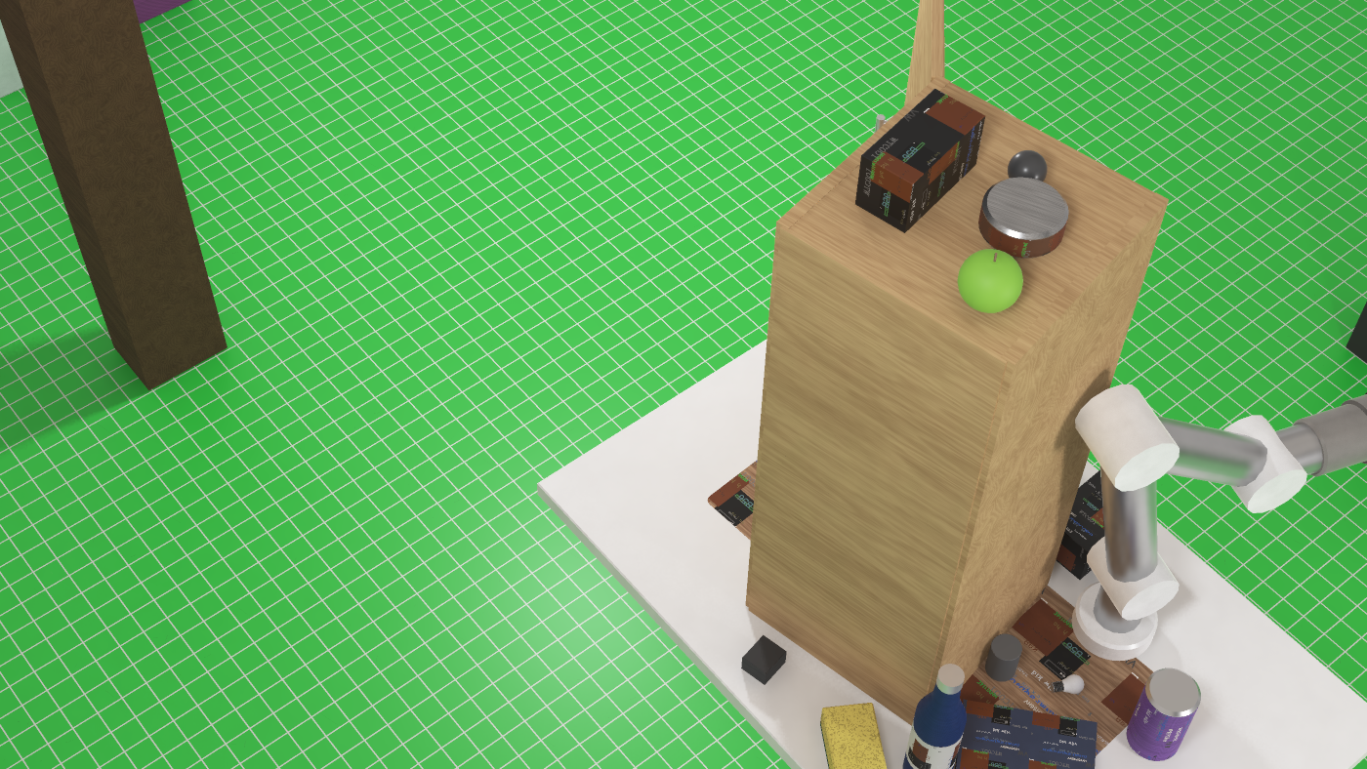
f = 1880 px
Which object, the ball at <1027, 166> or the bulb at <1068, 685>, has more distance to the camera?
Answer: bulb
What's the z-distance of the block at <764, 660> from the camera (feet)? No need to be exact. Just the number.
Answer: 8
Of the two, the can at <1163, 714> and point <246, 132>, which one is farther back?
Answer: point <246, 132>
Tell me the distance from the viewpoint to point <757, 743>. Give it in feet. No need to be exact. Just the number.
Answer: 10
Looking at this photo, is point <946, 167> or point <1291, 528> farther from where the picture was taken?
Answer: point <1291, 528>
